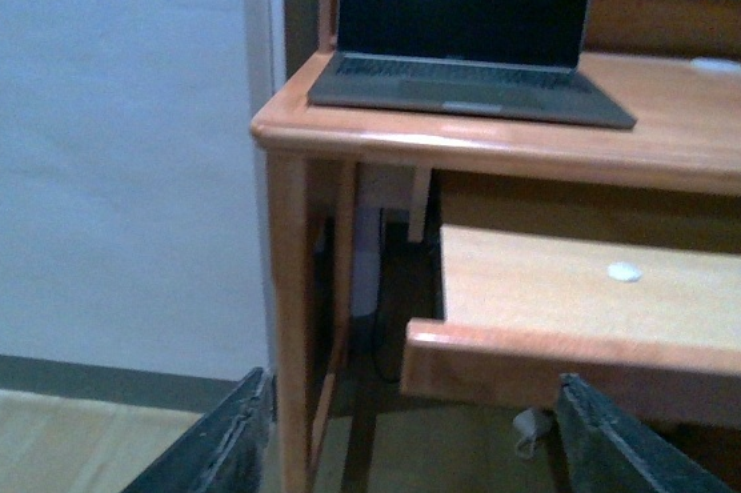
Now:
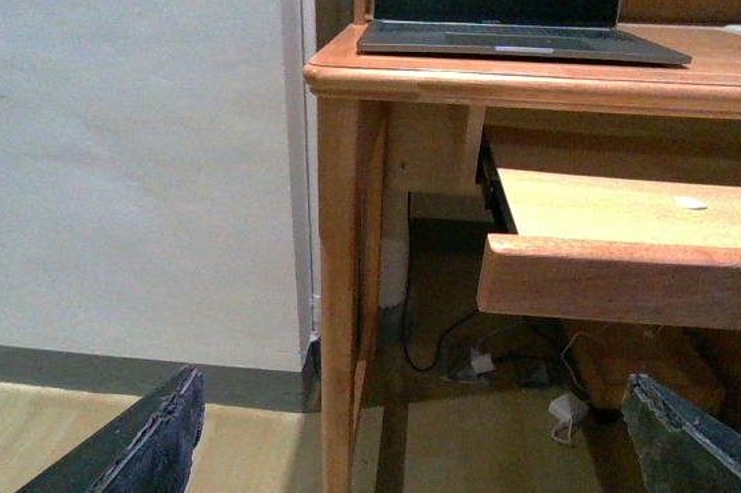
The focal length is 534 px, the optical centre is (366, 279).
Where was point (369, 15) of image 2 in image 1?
[335, 40]
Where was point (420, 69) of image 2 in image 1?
[365, 130]
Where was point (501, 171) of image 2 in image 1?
[446, 229]
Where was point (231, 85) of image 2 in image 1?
[196, 108]
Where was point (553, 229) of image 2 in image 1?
[481, 307]
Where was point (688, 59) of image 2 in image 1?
[633, 122]
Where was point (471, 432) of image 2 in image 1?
[436, 445]
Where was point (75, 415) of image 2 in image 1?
[45, 420]
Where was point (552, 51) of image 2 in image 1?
[500, 109]
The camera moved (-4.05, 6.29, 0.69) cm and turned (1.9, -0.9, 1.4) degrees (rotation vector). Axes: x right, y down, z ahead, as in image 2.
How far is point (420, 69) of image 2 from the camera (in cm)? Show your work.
In image 1: (365, 130)
Lens distortion: small
With the camera's turn undone = (365, 130) rotated by (-1.9, 0.9, -1.4) degrees = (370, 149)
Disparity in y = 149 - 69 = 80 px
Pixels from centre = 149 - 279 = -130 px
Depth = (focal length · move down - pixels from centre · move ahead) / disparity = (534 · 6.29 - (-130) · 0.69) / 80 = (3358.86 - (-89.7)) / 80 = 3448.56 / 80 = 43.1 cm
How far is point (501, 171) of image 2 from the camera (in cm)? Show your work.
In image 1: (446, 229)
Lens distortion: small
With the camera's turn undone = (446, 229) rotated by (-1.9, 0.9, -1.4) degrees = (453, 245)
Disparity in y = 245 - 171 = 74 px
Pixels from centre = 245 - 279 = -34 px
Depth = (focal length · move down - pixels from centre · move ahead) / disparity = (534 · 6.29 - (-34) · 0.69) / 74 = (3358.86 - (-23.46)) / 74 = 3382.32 / 74 = 45.7 cm
